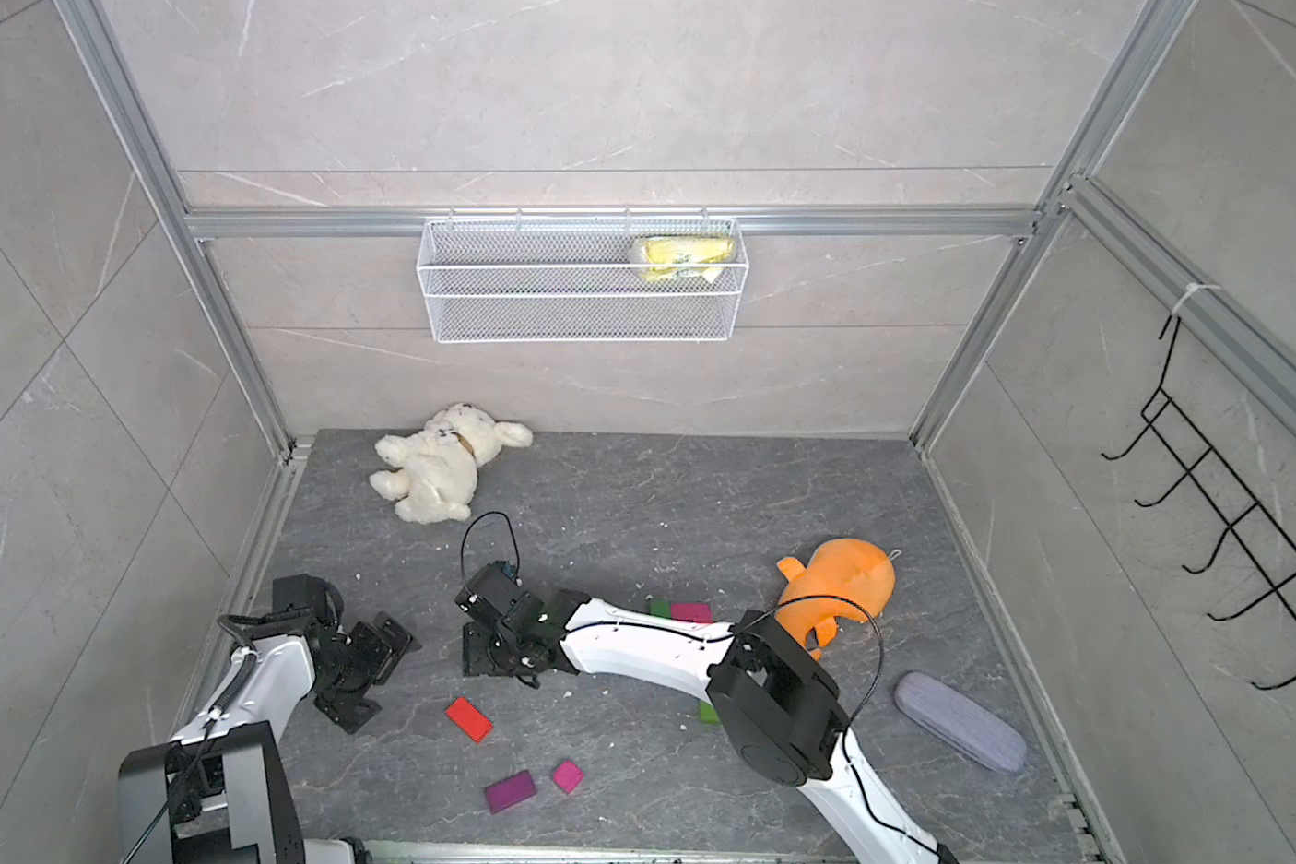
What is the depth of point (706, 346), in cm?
111.5
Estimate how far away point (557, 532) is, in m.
1.10
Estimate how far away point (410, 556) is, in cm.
107.5
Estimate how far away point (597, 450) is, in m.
1.23
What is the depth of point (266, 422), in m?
1.22
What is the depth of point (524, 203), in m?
0.93
